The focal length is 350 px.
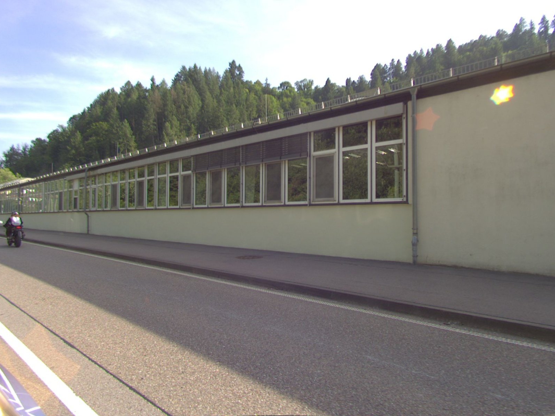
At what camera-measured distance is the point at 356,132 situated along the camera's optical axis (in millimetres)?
12309

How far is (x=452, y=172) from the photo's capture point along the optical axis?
769cm

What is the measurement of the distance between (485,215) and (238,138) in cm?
804

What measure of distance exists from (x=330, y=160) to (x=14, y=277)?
27.6 ft

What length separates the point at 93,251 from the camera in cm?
1248

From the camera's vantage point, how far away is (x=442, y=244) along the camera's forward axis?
25.7ft

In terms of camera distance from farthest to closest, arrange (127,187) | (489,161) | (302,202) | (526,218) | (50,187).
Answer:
1. (50,187)
2. (127,187)
3. (302,202)
4. (489,161)
5. (526,218)

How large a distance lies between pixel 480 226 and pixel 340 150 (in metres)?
3.97

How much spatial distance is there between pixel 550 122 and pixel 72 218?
25.8m

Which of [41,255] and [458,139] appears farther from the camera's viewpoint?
[41,255]

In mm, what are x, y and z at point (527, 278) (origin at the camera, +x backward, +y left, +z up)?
(-6541, -4737, -1306)

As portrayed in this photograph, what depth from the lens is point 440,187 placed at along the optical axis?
7.87m

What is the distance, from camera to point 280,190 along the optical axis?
1103cm

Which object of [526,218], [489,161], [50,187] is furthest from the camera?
[50,187]

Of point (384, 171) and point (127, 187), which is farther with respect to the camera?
point (127, 187)

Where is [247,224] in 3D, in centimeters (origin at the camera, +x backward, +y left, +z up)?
(-1214, 103, -57)

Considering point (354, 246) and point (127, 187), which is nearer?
point (354, 246)

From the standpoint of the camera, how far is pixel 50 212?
2685cm

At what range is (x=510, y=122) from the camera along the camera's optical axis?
6.99 m

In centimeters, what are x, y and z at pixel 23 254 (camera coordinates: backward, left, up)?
(-1289, 943, -167)

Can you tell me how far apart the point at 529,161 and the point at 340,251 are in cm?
477

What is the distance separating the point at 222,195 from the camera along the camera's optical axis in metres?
13.0

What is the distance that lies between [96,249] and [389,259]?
415 inches
